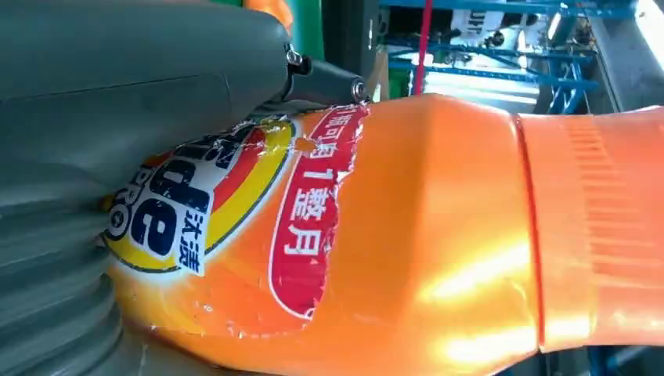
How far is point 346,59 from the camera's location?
83.5 cm
